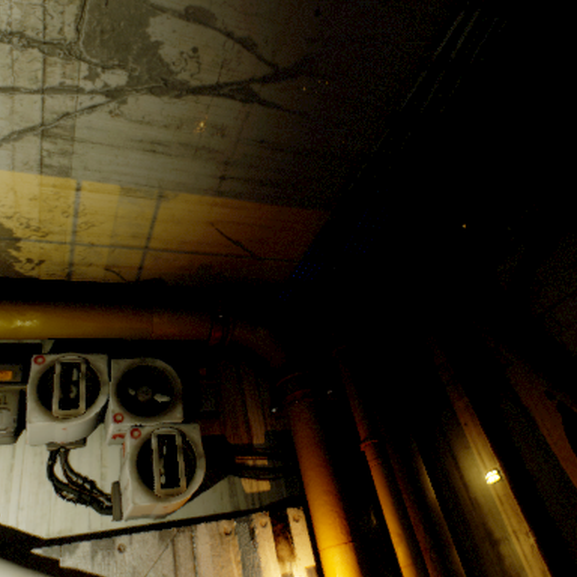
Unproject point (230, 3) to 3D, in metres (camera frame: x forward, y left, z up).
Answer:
(3.85, 0.49, 2.36)

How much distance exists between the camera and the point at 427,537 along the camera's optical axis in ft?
18.1

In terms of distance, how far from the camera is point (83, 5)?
359 cm

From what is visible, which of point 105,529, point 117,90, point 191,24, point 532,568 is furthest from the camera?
point 532,568

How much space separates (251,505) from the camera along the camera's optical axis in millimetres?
5871

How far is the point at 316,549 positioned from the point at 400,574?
0.98 meters

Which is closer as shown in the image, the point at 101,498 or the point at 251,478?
the point at 101,498

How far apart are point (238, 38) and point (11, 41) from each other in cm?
185

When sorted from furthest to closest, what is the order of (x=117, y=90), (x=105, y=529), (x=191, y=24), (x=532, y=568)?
(x=532, y=568) > (x=105, y=529) > (x=117, y=90) > (x=191, y=24)

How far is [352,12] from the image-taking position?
416cm

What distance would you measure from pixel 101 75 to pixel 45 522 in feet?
14.6

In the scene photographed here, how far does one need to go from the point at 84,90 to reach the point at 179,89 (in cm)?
84

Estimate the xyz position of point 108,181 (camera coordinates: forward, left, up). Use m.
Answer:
(5.04, 1.95, 1.17)

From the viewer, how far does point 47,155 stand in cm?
460

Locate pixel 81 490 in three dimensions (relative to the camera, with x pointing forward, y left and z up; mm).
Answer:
(5156, 2238, -2156)

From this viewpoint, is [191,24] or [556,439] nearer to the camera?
[191,24]

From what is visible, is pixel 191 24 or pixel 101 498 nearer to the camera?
pixel 191 24

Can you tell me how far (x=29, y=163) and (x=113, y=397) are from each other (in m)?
2.63

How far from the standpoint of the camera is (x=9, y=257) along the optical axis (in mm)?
5630

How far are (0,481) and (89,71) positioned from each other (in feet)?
13.8

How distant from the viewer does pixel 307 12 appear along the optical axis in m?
4.07

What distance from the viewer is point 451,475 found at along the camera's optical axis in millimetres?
6612

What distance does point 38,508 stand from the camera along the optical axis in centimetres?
497
